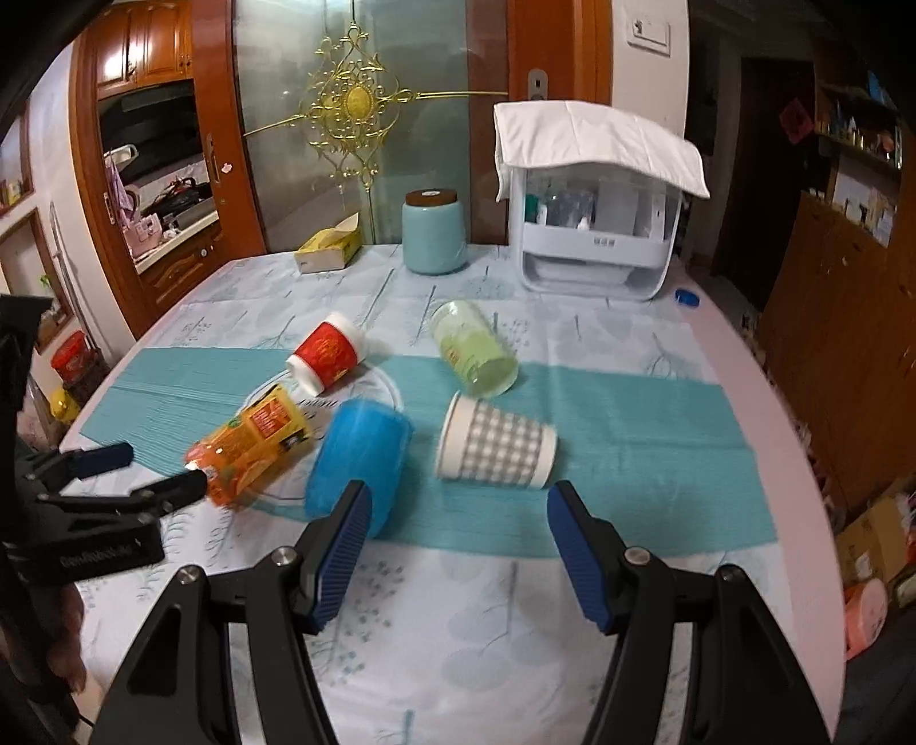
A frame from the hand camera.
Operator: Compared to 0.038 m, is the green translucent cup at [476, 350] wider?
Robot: Yes.
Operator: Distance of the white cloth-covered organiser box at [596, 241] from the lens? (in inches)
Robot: It's roughly 16.9 in from the lens.
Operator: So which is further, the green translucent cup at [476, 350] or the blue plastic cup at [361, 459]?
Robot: The green translucent cup sits farther back.
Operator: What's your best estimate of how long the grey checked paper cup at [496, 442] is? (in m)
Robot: My estimate is 0.089 m.
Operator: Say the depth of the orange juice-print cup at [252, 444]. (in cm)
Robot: About 26.5 cm from the camera.
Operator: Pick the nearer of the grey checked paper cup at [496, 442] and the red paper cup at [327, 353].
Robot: It looks like the grey checked paper cup is nearer.
